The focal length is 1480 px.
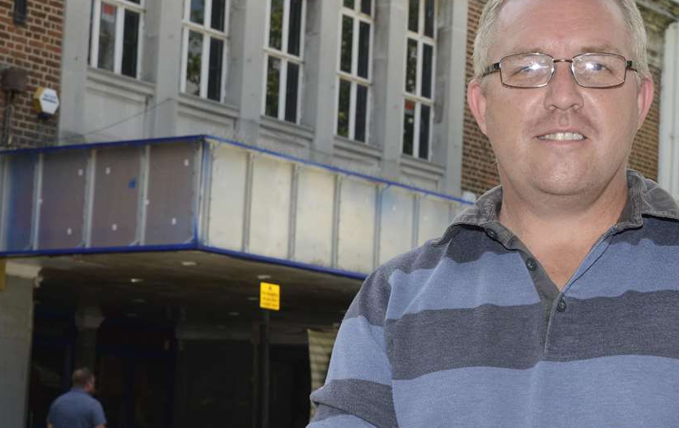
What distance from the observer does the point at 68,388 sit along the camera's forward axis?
77.1ft

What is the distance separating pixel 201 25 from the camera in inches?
720

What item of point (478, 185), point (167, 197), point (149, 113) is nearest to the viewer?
point (167, 197)

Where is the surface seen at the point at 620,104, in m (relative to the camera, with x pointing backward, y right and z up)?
(-2.18, 0.41, 0.16)

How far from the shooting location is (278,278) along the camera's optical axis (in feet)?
57.3

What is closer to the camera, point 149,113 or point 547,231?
point 547,231

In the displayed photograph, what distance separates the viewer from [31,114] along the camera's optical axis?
16480 mm

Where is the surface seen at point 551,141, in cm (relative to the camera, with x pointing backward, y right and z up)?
(-216, 31, 10)

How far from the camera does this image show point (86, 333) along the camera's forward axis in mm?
22012

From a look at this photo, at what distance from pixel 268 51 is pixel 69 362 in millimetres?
6423

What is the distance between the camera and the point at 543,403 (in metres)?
2.01

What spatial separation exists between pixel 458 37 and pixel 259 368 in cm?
737

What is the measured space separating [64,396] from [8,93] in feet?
11.1

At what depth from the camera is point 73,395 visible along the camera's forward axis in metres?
15.8

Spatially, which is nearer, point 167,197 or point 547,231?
point 547,231

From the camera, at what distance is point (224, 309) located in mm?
22204

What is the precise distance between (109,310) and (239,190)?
26.7 feet

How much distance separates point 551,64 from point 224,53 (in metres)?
16.7

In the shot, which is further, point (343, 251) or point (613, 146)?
point (343, 251)

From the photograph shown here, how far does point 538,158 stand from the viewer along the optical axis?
2.16m

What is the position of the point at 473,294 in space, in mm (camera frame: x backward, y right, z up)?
(-2155, 195, -117)

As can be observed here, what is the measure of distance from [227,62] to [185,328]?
7042 mm

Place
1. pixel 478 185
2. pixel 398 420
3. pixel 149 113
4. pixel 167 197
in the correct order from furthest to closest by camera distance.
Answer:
1. pixel 478 185
2. pixel 149 113
3. pixel 167 197
4. pixel 398 420
